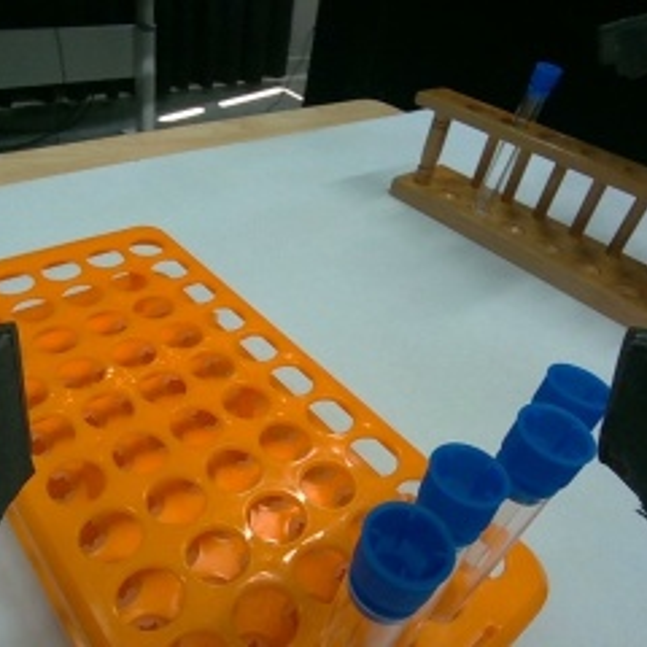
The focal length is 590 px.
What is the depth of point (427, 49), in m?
1.315
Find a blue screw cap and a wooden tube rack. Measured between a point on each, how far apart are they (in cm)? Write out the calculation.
Blue screw cap: pixel (545, 451), depth ≈ 12.0 cm
Wooden tube rack: pixel (626, 287), depth ≈ 39.4 cm
Difference in the image plane ≈ 19.7 cm
Depth difference = 39.4 - 12.0 = 27.4 cm
Distance = √(difference in the image plane² + depth difference²) = √(19.7² + 27.4²) = 33.7 cm
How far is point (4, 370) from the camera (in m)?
0.079
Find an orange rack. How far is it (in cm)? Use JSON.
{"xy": [217, 462], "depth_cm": 19.9}
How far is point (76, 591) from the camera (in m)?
0.157
